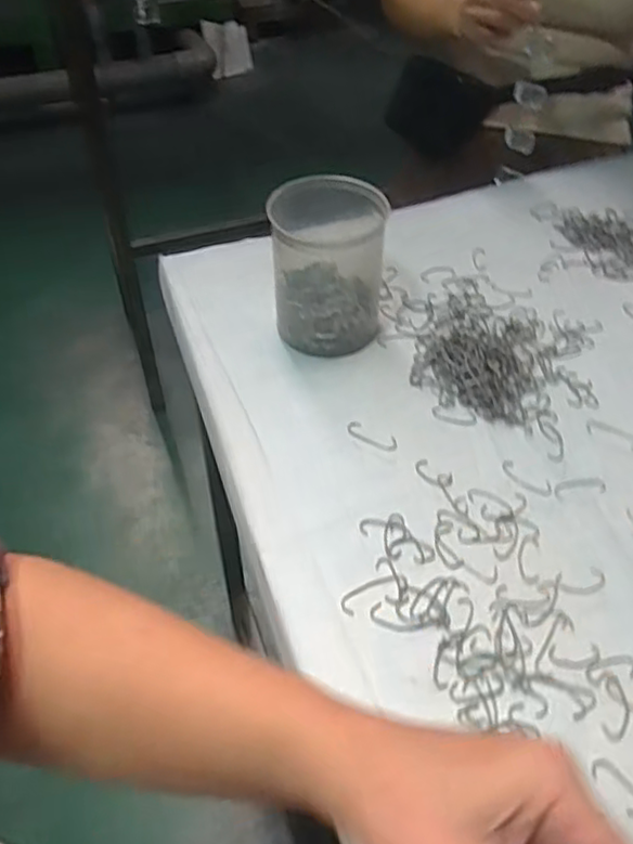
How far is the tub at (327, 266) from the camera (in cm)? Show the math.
Opposite edges: (327, 175), (327, 358)
Actual span ≈ 17.0 cm
Span in pixels = 358 − 175 = 183 px
Focal length ≈ 690 px
Distance from the camera = focal length × actual span / span in pixels = 690 × 17.0 / 183 = 64.1 cm
